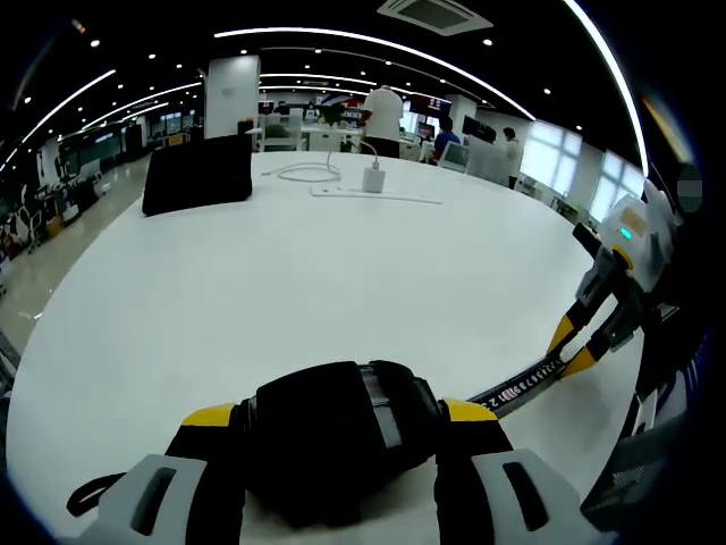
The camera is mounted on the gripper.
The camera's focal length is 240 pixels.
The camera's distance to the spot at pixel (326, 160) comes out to 73.7 cm.
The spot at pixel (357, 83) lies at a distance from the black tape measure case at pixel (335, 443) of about 694.4 cm.
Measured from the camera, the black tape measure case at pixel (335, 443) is 5.8 cm away.
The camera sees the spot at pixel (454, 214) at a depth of 47.8 cm.
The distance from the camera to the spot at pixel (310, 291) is 22.6 cm.
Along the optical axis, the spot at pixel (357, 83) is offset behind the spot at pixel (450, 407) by 447.8 cm.
